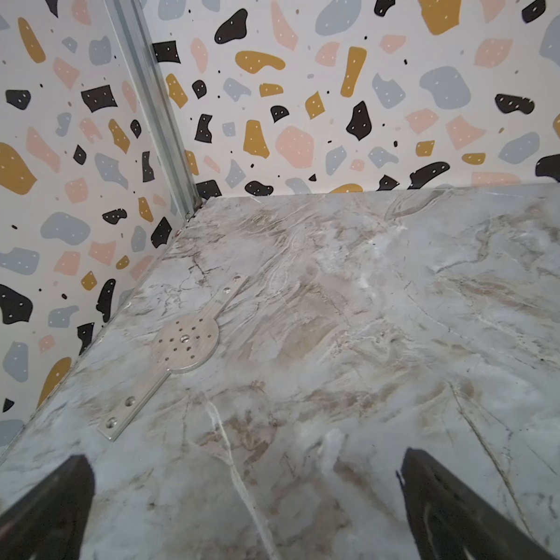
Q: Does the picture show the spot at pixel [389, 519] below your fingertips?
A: yes
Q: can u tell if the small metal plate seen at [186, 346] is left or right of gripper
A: left
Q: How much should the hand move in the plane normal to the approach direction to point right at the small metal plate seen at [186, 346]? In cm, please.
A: left 5.4, down 8.5
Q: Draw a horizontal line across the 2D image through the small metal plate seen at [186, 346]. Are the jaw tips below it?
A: yes
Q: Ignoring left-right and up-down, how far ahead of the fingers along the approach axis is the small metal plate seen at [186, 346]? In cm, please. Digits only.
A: 18.0
